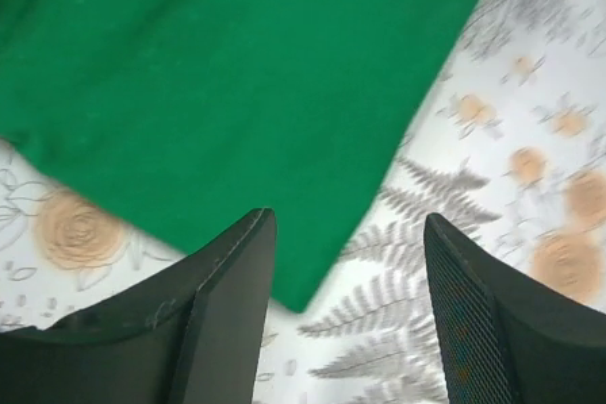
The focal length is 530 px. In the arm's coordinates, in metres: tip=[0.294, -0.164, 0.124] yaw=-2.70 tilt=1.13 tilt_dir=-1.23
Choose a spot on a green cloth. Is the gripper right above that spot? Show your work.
Green cloth: pixel (203, 22)
Going straight down, the gripper lands at: (304, 250)
Error right in the image ≈ -0.051 m
Error up in the image ≈ 0.104 m
Image right, in the arm's axes = (cos(yaw), sin(yaw)) = (cos(-2.70), sin(-2.70)) = (-0.904, -0.427)
Image up, in the arm's axes = (-sin(yaw), cos(yaw)) = (0.427, -0.904)
Move = error right * image right + error up * image up = -0.051 * (-0.904, -0.427) + 0.104 * (0.427, -0.904) = (0.091, -0.072) m
Target = tip + move = (0.294, -0.164) + (0.091, -0.072) = (0.385, -0.236) m
Length of the move = sqrt(0.091^2 + (-0.072)^2) = 0.116 m
Lined up (within 0.02 m)? 0.116 >= 0.02, so no
